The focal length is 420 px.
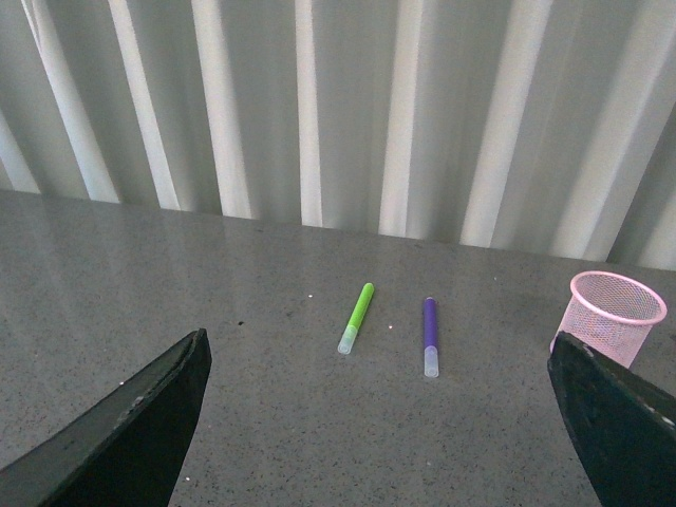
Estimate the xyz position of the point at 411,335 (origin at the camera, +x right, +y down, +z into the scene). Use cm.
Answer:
(9.1, 9.3, 52.0)

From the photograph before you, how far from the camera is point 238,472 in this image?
36.5 cm

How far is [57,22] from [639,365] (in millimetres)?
956

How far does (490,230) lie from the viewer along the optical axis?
2.289ft

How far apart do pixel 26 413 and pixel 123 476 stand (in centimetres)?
45.3

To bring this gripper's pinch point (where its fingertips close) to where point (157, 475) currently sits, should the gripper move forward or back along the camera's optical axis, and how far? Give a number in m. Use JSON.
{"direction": "back", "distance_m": 0.024}

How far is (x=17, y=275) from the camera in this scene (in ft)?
2.017

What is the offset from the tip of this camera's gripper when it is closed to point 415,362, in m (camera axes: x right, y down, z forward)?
(0.080, 0.097, 0.380)

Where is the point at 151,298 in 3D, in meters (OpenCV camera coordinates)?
(-0.255, 0.053, 0.574)

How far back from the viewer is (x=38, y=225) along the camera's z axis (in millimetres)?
748

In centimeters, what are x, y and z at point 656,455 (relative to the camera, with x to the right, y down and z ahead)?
(5.4, 3.3, 7.1)

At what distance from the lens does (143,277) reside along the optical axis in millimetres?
616

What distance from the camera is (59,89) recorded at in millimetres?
717

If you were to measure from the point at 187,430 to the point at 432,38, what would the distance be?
0.593 metres

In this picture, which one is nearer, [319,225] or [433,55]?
[433,55]

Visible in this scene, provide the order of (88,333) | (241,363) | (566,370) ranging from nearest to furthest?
(566,370)
(241,363)
(88,333)

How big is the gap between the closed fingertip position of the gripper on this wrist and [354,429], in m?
0.335

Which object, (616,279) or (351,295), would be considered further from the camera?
(351,295)

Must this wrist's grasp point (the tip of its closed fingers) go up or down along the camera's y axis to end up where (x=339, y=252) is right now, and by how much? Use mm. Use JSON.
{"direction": "up", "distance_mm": 32}

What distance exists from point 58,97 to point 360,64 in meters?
0.531

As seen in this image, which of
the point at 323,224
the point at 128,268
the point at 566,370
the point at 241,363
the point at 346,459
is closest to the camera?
the point at 566,370

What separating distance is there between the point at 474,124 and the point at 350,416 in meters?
0.470

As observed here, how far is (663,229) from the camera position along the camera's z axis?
0.663 meters

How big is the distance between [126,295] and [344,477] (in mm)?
393

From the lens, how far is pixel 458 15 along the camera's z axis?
554 mm

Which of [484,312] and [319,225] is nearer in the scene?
[484,312]

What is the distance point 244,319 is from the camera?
539mm
